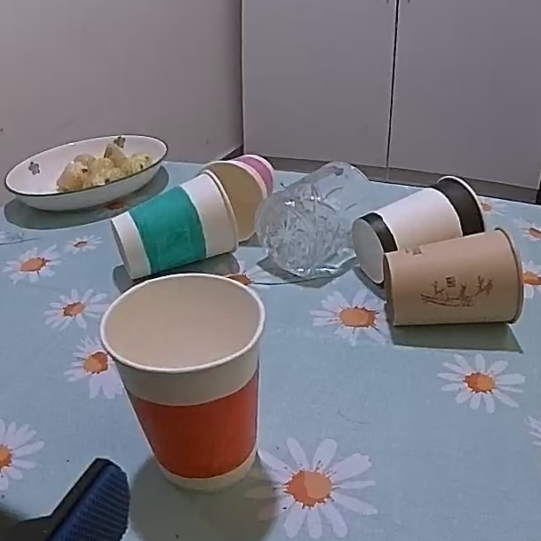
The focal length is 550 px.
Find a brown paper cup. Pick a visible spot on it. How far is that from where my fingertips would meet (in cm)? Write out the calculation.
Where the fingertips would meet: pixel (349, 466), depth: about 12.9 cm
Brown paper cup: pixel (454, 277), depth: about 35.3 cm
Ahead = object depth - fingertip depth = 35.3 - 12.9 = 22.4 cm
Right of the fingertips: about 7.1 cm
Down from the fingertips: about -6.2 cm
Straight-line distance = sqrt(ahead^2 + right^2 + down^2) = sqrt(22.4^2 + 7.1^2 + (-6.2)^2) = 24.3 cm
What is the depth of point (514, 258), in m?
0.351
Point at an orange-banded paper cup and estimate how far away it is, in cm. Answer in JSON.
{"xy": [192, 384], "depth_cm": 21.1}
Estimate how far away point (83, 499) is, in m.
0.088
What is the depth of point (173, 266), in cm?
43.5
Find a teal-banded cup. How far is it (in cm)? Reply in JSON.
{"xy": [176, 234], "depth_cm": 40.8}
